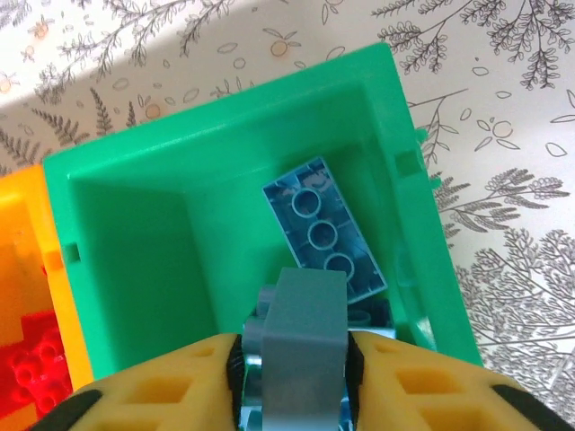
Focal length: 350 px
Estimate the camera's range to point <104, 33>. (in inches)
About 8.0in
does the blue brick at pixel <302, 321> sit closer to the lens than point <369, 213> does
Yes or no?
Yes
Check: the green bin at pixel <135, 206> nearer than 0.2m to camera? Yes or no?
Yes
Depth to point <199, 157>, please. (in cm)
About 12.8cm
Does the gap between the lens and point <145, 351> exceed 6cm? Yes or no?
Yes
